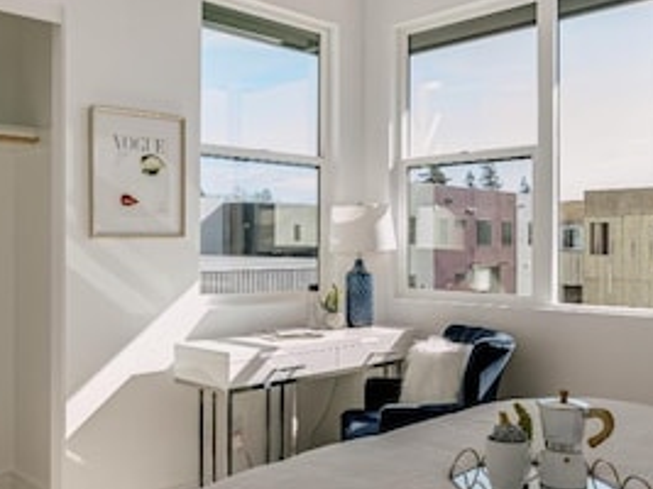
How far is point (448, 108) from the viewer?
4.12 m

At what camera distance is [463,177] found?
4.03 metres

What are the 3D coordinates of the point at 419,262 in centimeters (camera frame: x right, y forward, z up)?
(55, 423, -11)

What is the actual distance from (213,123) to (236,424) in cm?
157

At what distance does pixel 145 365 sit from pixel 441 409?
1.48 m

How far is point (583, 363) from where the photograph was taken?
3.36 meters

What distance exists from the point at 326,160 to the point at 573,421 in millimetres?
2957

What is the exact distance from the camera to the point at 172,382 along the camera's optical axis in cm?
352

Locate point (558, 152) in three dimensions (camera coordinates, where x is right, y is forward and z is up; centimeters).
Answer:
(118, 360, 46)

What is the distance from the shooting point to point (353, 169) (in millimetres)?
4379

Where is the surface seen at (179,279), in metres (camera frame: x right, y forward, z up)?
(-0.70, 3.54, -0.17)

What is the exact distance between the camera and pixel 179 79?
3570 millimetres

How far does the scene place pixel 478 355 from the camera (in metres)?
3.18

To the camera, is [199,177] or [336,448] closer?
[336,448]

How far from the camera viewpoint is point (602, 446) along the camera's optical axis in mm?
1890

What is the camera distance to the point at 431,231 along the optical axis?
13.7ft

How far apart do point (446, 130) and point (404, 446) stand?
2.57m

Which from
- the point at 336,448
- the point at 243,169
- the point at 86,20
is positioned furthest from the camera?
the point at 243,169

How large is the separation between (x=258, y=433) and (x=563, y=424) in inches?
101

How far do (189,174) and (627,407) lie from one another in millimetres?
2260

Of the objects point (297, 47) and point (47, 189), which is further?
point (297, 47)

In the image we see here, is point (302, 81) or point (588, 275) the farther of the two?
point (302, 81)

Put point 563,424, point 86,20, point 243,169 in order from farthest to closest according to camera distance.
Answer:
point 243,169
point 86,20
point 563,424
